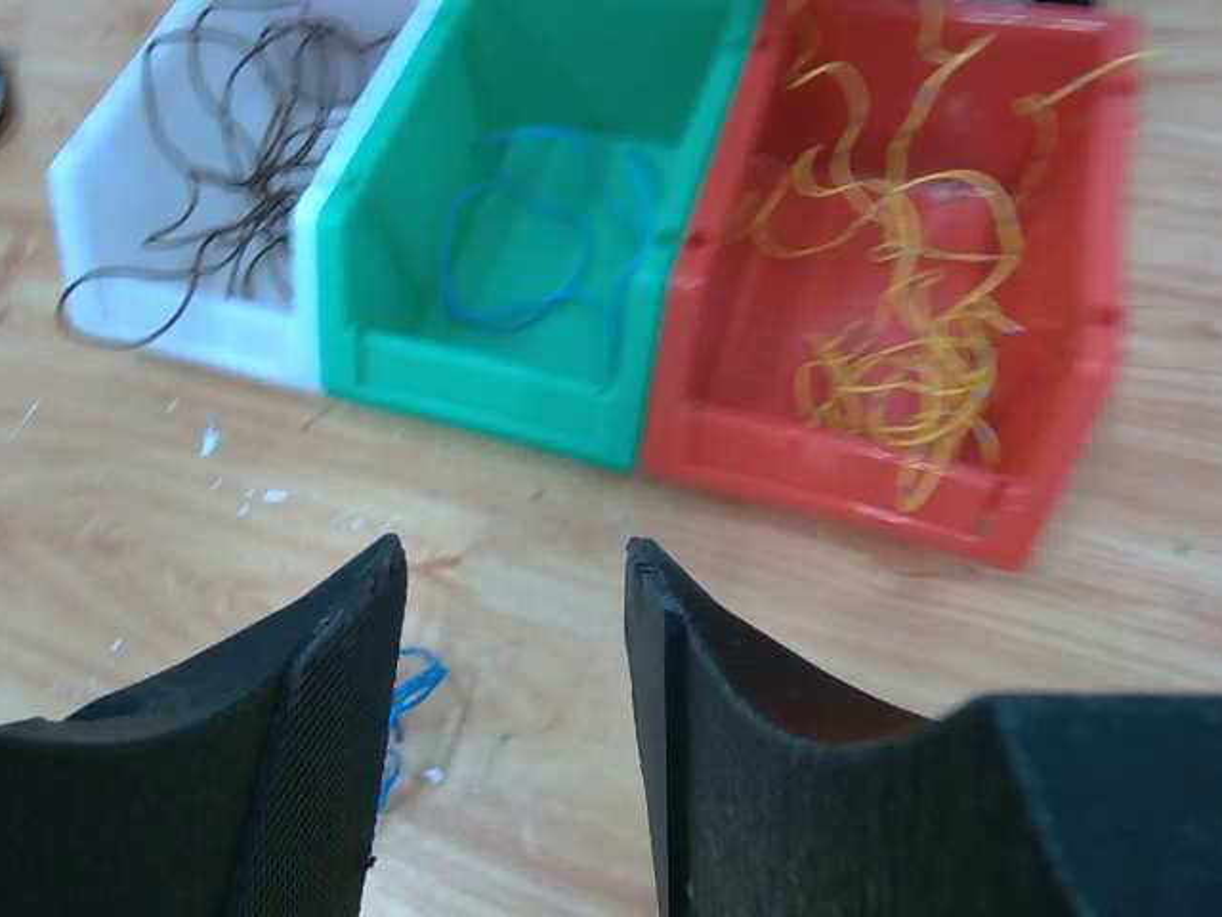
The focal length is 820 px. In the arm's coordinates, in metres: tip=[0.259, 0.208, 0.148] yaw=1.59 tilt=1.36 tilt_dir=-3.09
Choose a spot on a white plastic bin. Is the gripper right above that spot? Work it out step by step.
White plastic bin: pixel (115, 182)
Going straight down, the gripper lands at: (594, 711)
Error right in the image: about -0.180 m
Error up in the image: about 0.196 m
Image right, in the arm's axes = (cos(yaw), sin(yaw)) = (cos(1.59), sin(1.59)) = (-0.019, 1.000)
Image up, in the arm's axes = (-sin(yaw), cos(yaw)) = (-1.000, -0.019)
Move = error right * image right + error up * image up = -0.180 * (-0.019, 1.000) + 0.196 * (-1.000, -0.019) = (-0.193, -0.184) m
New position = tip + move = (0.259, 0.208) + (-0.193, -0.184) = (0.066, 0.024) m
Distance to move = sqrt((-0.193)^2 + (-0.184)^2) = 0.267 m
Lined up (within 0.02 m)? 0.267 >= 0.02, so no
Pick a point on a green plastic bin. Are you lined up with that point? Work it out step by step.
Green plastic bin: pixel (615, 71)
Going straight down, the gripper lands at: (594, 711)
Error right in the image: about 0.021 m
Error up in the image: about 0.250 m
Image right, in the arm's axes = (cos(yaw), sin(yaw)) = (cos(1.59), sin(1.59)) = (-0.019, 1.000)
Image up, in the arm's axes = (-sin(yaw), cos(yaw)) = (-1.000, -0.019)
Move = error right * image right + error up * image up = 0.021 * (-0.019, 1.000) + 0.250 * (-1.000, -0.019) = (-0.250, 0.016) m
New position = tip + move = (0.259, 0.208) + (-0.250, 0.016) = (0.009, 0.224) m
Distance to move = sqrt((-0.250)^2 + 0.016^2) = 0.251 m
Lined up (within 0.02 m)? 0.251 >= 0.02, so no
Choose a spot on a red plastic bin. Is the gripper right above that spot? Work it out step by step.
Red plastic bin: pixel (734, 444)
Going straight down, the gripper lands at: (594, 711)
Error right in the image: about 0.050 m
Error up in the image: about 0.072 m
Image right, in the arm's axes = (cos(yaw), sin(yaw)) = (cos(1.59), sin(1.59)) = (-0.019, 1.000)
Image up, in the arm's axes = (-sin(yaw), cos(yaw)) = (-1.000, -0.019)
Move = error right * image right + error up * image up = 0.050 * (-0.019, 1.000) + 0.072 * (-1.000, -0.019) = (-0.073, 0.049) m
New position = tip + move = (0.259, 0.208) + (-0.073, 0.049) = (0.186, 0.257) m
Distance to move = sqrt((-0.073)^2 + 0.049^2) = 0.088 m
Lined up (within 0.02 m)? 0.088 >= 0.02, so no
